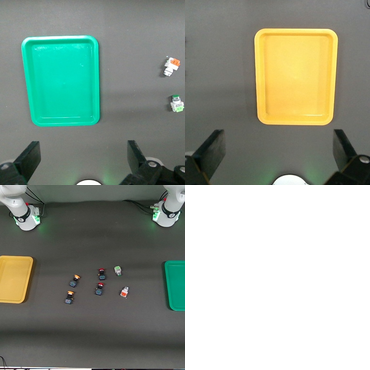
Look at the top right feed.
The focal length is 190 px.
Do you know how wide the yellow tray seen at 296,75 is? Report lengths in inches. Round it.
10 in.
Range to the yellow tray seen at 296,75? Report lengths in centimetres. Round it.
64 cm.
